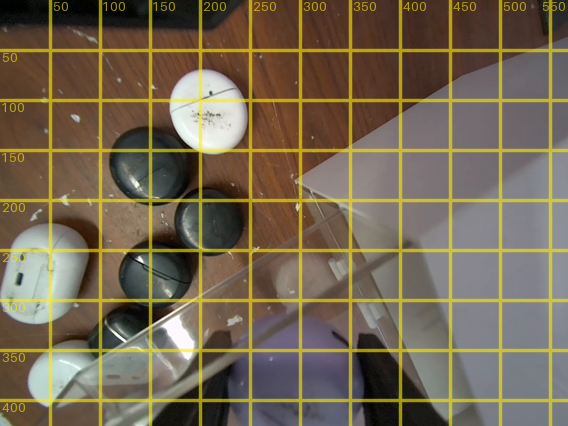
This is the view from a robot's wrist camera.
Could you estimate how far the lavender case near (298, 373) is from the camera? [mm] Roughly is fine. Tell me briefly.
76 millimeters.
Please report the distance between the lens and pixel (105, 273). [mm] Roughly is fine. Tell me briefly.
Somewhere near 185 millimeters.
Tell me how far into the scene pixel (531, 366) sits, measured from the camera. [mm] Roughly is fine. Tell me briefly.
82 millimeters from the camera.
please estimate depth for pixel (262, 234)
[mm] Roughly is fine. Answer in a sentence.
That's 205 millimeters.
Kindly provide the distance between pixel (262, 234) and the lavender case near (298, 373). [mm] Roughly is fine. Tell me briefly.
Around 134 millimeters, point to point.
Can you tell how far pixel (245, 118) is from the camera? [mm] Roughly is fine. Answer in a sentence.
The depth is 170 millimeters.
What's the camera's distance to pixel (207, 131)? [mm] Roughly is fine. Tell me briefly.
About 163 millimeters from the camera.
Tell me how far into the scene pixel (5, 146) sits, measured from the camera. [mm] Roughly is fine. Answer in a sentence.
The camera is 159 millimeters from pixel (5, 146).
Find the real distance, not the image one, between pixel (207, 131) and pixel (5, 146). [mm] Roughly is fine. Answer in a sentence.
It's about 133 millimeters.
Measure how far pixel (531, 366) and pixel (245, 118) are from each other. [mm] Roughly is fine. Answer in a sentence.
The distance is about 183 millimeters.
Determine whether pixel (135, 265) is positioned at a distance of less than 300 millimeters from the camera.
yep
